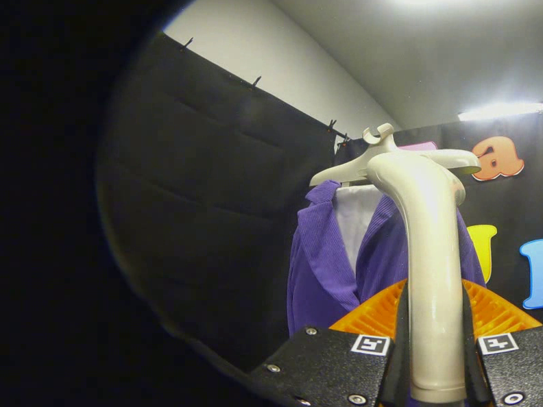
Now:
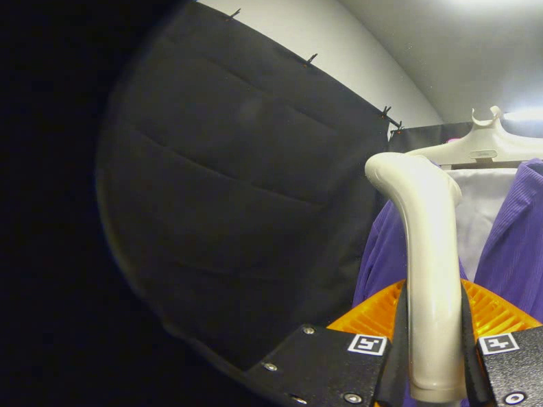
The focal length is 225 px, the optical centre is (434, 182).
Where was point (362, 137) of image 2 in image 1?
[307, 153]
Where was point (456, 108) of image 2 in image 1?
[407, 113]
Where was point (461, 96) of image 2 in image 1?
[410, 101]
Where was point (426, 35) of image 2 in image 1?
[374, 43]
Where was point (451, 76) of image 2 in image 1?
[401, 82]
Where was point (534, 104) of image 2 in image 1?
[485, 103]
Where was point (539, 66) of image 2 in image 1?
[487, 66]
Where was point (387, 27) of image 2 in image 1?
[336, 39]
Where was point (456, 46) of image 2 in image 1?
[403, 52]
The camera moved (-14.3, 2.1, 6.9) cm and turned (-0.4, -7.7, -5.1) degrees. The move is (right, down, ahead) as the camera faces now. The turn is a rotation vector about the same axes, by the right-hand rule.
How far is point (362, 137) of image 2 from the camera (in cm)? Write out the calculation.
Same point in image 1: (307, 153)
Lens distortion: too large to triangulate
Estimated depth ≈ 110.2 cm
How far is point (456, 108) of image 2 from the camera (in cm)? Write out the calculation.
Same point in image 1: (407, 113)
Lens distortion: too large to triangulate
Estimated depth ≈ 291.4 cm
